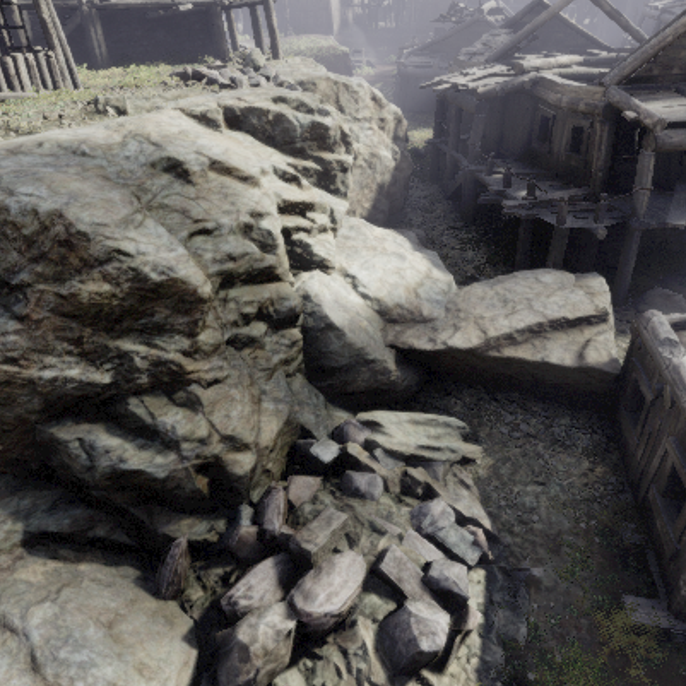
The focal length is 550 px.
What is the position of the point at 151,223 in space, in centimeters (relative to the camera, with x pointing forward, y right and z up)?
(932, -325, 208)

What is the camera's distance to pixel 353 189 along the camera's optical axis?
1867cm

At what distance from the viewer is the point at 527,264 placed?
58.4 ft

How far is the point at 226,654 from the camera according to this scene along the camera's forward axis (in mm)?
7782

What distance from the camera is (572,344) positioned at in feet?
40.1

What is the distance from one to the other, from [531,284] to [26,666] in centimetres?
1243

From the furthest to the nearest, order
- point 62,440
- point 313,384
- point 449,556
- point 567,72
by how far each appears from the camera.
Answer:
point 567,72 → point 313,384 → point 449,556 → point 62,440

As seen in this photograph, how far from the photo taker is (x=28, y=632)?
25.1ft

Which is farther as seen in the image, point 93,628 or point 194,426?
point 194,426

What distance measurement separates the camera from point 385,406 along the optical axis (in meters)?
13.1

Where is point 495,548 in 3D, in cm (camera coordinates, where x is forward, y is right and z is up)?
(995, 272, -360)

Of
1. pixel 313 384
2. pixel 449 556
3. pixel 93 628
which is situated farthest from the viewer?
pixel 313 384

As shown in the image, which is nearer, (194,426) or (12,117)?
(194,426)

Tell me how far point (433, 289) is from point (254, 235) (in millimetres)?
5110

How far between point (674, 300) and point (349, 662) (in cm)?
1363

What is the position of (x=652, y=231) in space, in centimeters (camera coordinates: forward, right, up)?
(1788, 1046, 381)

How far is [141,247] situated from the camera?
28.4 ft

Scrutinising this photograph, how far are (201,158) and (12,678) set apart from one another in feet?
29.7

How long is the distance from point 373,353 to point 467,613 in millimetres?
5541

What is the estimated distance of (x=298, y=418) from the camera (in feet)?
36.5

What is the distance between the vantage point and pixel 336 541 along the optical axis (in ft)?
29.5

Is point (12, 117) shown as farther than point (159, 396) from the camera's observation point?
Yes

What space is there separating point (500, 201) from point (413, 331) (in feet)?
24.9
